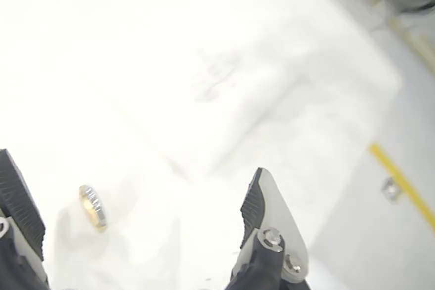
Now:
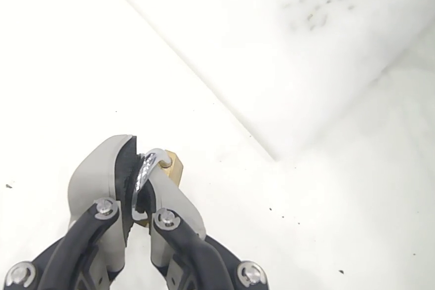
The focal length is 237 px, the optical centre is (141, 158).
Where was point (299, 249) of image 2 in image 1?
[209, 239]
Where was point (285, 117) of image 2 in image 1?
[195, 156]
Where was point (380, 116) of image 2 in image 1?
[252, 153]
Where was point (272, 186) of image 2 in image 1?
[190, 200]
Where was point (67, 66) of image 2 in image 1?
[50, 123]
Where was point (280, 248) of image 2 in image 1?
[197, 239]
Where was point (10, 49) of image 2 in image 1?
[3, 109]
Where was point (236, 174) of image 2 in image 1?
[167, 194]
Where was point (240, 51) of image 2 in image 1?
[166, 114]
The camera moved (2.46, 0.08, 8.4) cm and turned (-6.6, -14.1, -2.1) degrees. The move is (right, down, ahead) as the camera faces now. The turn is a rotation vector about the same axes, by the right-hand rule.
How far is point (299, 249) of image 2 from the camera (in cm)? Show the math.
Match in image 1: (209, 239)
Lens distortion: too large to triangulate
Depth ≈ 16.1 cm
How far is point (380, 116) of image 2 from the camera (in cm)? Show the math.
Match in image 1: (252, 153)
Lens distortion: too large to triangulate
Depth ≈ 17.9 cm
